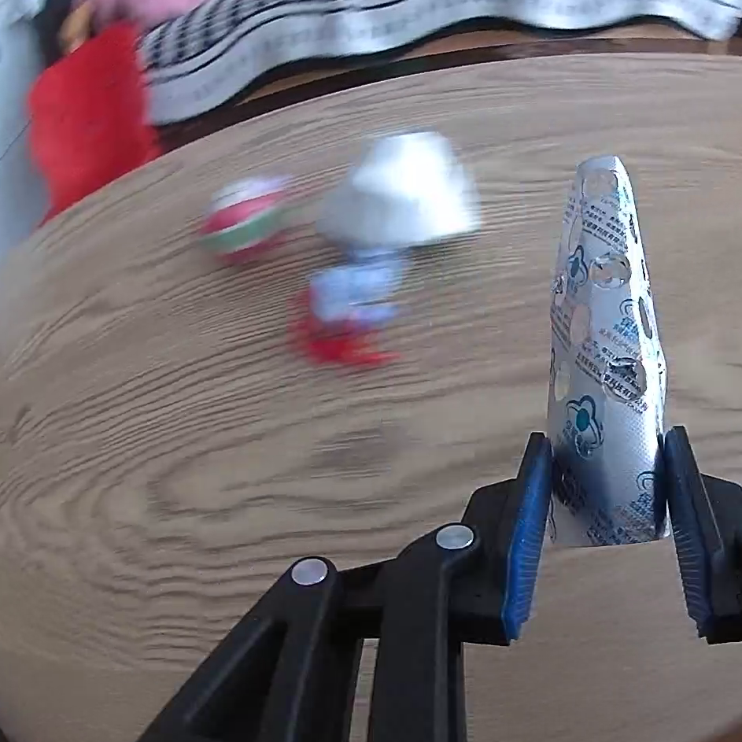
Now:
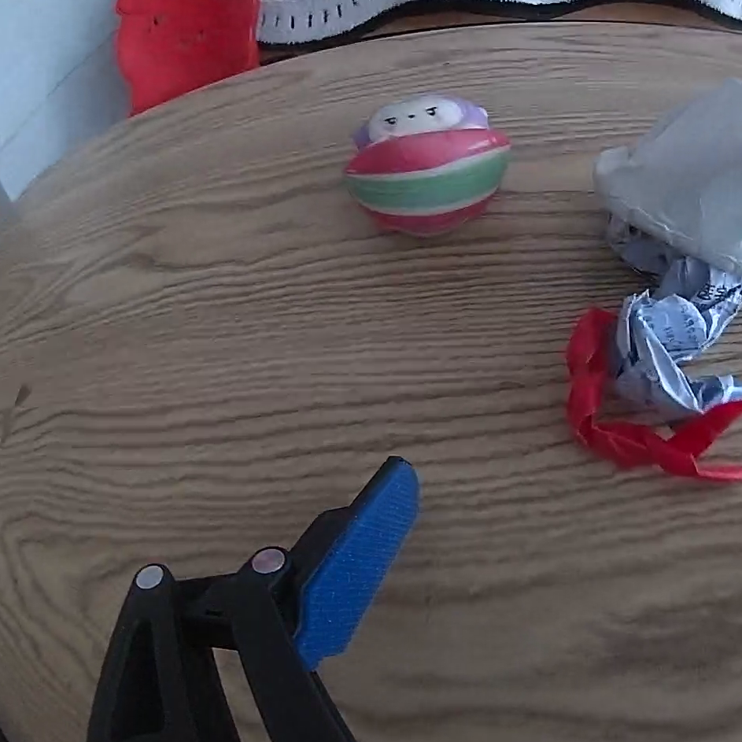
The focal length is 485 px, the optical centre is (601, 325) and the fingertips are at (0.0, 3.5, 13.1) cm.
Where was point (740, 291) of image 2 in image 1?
[393, 256]
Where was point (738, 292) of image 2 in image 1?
[393, 256]
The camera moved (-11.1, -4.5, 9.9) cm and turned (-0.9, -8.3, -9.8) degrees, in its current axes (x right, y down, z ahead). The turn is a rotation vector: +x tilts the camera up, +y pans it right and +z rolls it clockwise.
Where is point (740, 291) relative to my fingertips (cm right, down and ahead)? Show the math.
In image 1: (393, 256)
Lens distortion: too large to triangulate
Depth by eye ≈ 14.8 cm
Right of the camera = (x − centre x) × depth / focal length = (740 − 601) × 14.8 / 485 = 4.2 cm
Down from the camera = (y − centre y) × depth / focal length = (291 − 325) × 14.8 / 485 = -1.0 cm
Offset = (right, down, depth) − fingertips = (4.2, -1.0, 14.8) − (0.0, 3.5, 13.1) = (4.2, -4.5, 1.7) cm
Would closing now pinch that exact spot? no
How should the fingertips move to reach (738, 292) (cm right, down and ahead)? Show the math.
In image 1: (393, 256)
Lens distortion: too large to triangulate
Depth by eye ≈ 14.8 cm
Right of the camera = (x − centre x) × depth / focal length = (738 − 601) × 14.8 / 485 = 4.2 cm
Down from the camera = (y − centre y) × depth / focal length = (292 − 325) × 14.8 / 485 = -1.0 cm
Offset = (right, down, depth) − fingertips = (4.2, -1.0, 14.8) − (0.0, 3.5, 13.1) = (4.2, -4.5, 1.7) cm
Would closing now pinch that exact spot? no
